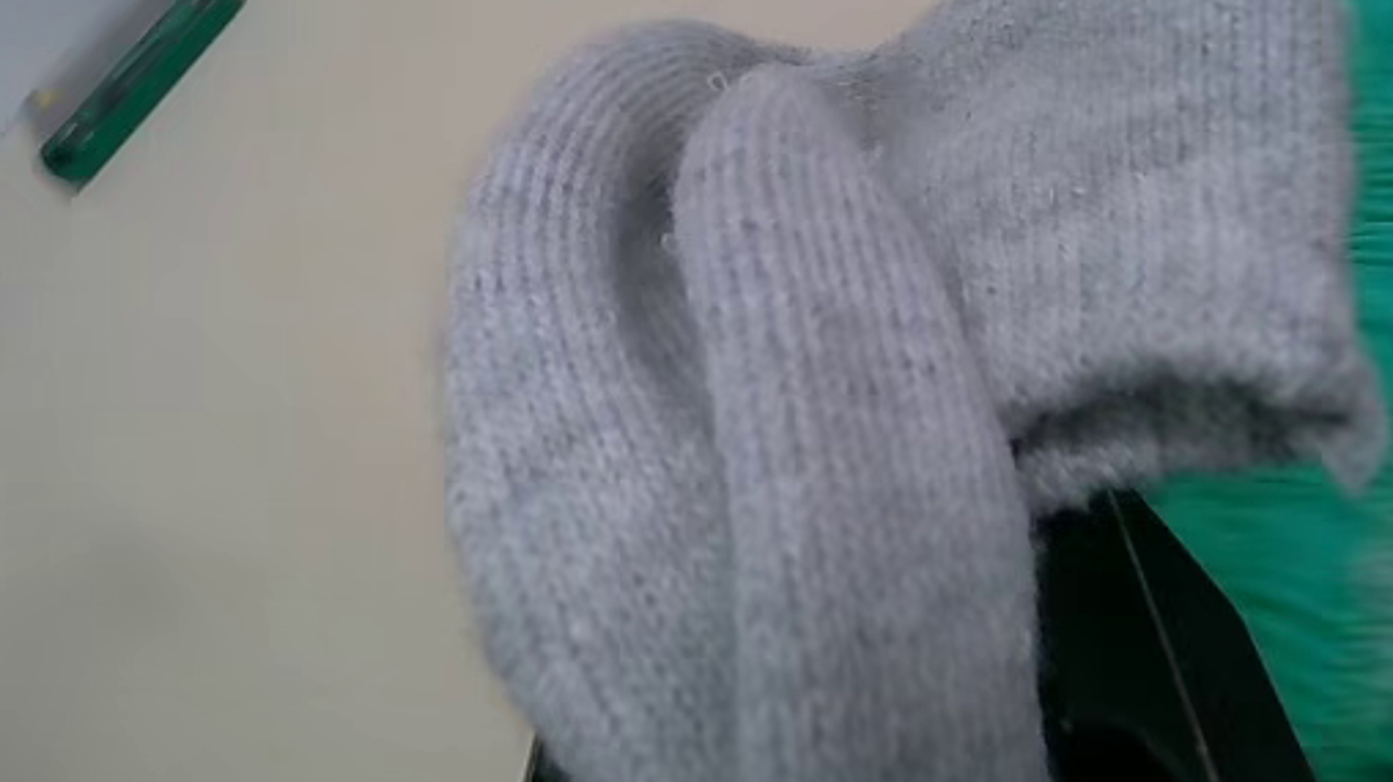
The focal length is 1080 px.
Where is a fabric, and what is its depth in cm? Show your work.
Position in the image: (810, 319)
Endpoints: (451, 462), (1367, 364)
Apparent span = √((1367 - 451)² + (462 - 364)²) = 921 px
Real span ≈ 5.3 cm
Distance = focal length × real span / apparent span = 1080 × 5.3 / 921 = 6.2 cm
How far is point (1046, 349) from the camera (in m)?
0.06
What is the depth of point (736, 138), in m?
0.07
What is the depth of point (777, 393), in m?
0.06
